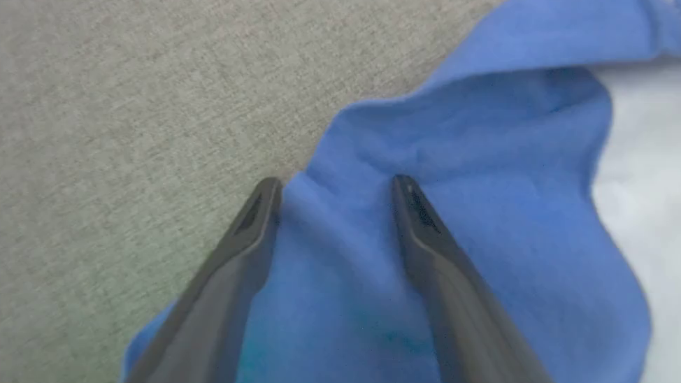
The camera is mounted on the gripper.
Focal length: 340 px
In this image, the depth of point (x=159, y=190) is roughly 8.5 centimeters.
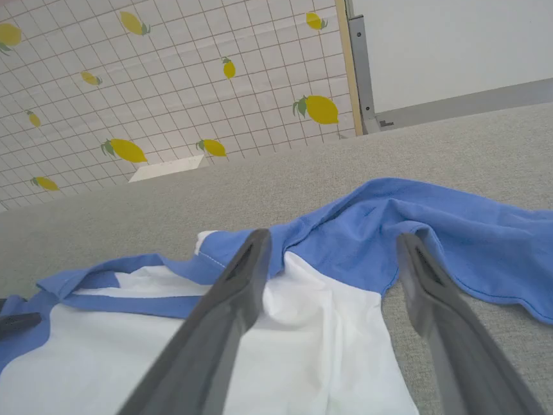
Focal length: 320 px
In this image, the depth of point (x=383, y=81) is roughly 94.7 centimeters.
